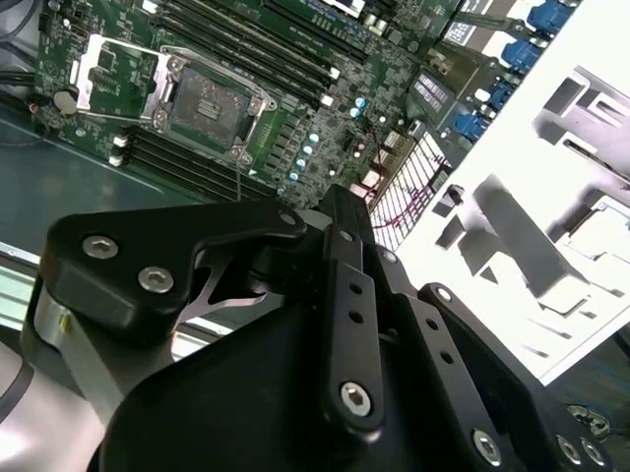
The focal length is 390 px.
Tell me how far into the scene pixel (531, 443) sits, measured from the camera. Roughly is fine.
I'd say 8 cm.
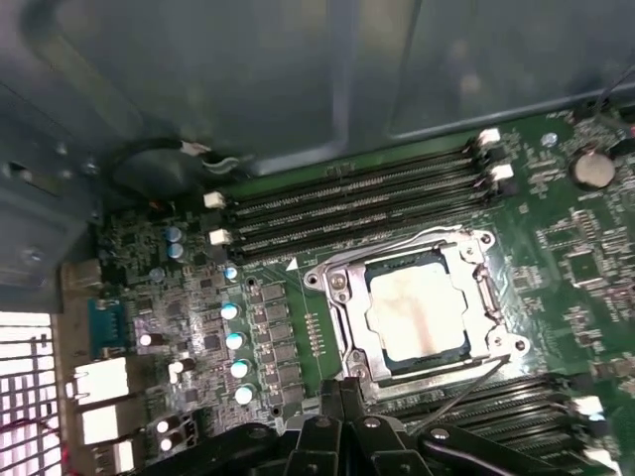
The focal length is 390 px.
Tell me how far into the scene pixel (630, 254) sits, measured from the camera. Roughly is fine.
I'd say 20 cm.
